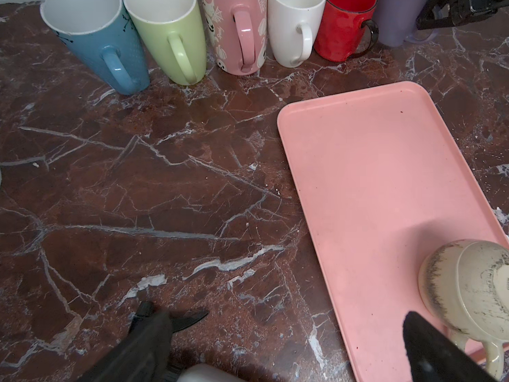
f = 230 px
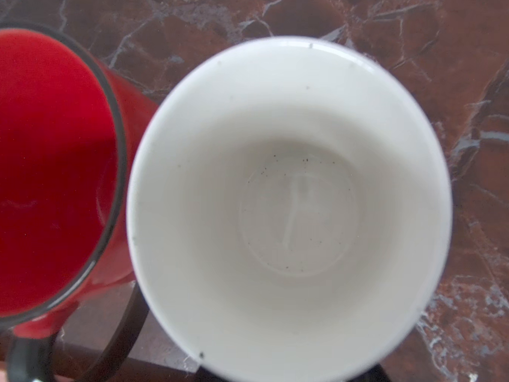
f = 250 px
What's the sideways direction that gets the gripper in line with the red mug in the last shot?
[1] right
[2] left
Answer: [2] left
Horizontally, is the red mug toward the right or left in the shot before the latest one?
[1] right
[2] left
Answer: [1] right
